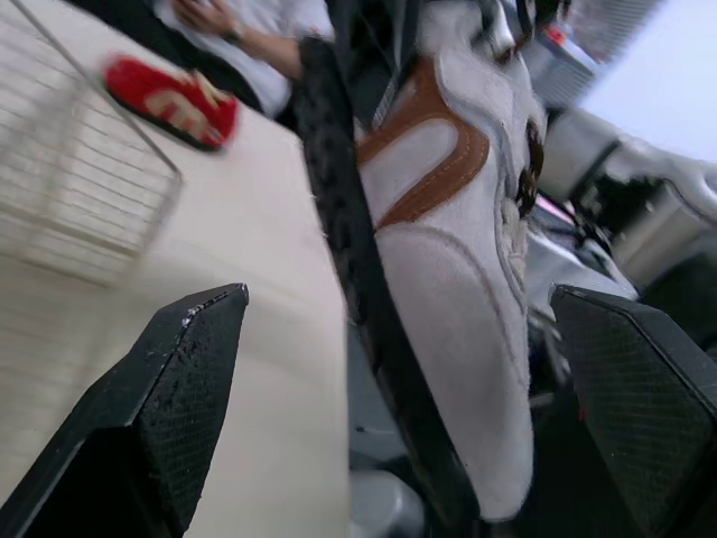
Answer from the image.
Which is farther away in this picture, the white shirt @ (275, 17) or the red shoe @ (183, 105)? The white shirt.
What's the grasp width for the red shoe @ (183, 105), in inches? 2.4 in.
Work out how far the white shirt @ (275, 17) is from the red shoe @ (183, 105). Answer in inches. 24.9 in.
